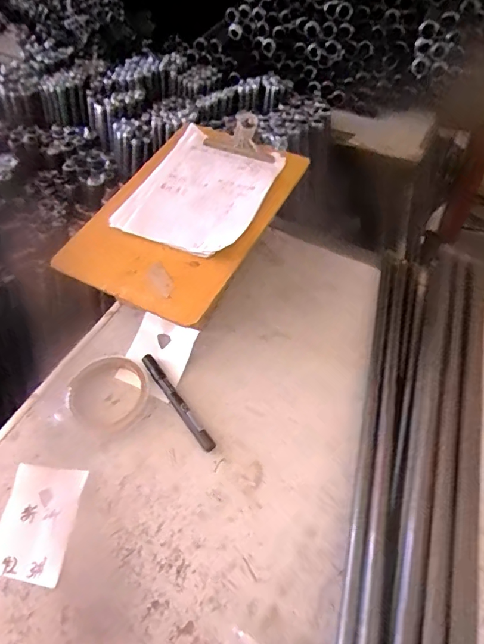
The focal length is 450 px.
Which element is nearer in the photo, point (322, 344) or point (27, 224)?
point (322, 344)

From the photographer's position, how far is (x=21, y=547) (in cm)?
44.3

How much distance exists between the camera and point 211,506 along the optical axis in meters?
0.464

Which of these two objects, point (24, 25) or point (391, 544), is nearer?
point (391, 544)

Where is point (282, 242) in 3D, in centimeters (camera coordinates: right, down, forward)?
(6.1, -12.0, 68.1)

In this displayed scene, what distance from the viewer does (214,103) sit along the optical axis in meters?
0.802

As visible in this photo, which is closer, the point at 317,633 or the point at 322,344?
the point at 317,633

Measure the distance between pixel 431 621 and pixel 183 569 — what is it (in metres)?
0.219

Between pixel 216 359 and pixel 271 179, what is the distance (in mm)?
232

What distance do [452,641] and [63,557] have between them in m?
0.344

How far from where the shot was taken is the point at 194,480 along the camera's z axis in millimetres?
476

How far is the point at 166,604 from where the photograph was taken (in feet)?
1.362

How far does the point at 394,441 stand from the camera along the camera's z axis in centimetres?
42.1

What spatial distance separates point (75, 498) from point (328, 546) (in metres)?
0.260

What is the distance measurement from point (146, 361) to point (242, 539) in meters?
0.227

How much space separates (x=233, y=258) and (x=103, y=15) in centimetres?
73.9

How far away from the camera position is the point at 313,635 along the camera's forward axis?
39.8 cm

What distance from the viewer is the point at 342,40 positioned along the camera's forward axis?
71.1 cm

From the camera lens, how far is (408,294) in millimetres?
552

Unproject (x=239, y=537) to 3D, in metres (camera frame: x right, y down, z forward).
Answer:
(-0.002, 0.212, 0.443)

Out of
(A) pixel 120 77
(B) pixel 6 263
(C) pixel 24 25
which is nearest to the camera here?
(B) pixel 6 263

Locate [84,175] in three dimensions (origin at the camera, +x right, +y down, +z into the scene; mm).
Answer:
(-304, -284, 875)

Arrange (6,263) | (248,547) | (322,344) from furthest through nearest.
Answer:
(6,263), (322,344), (248,547)
